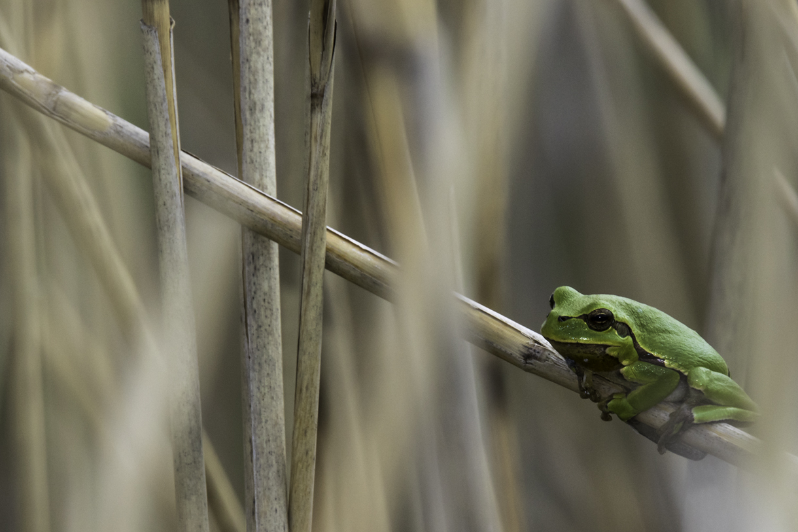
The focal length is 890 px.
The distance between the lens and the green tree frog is 0.158m.
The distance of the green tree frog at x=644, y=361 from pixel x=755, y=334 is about 0.019m.
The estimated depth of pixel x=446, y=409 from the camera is 0.155m.
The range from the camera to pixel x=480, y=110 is 0.157m.
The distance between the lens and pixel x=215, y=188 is 0.124m.
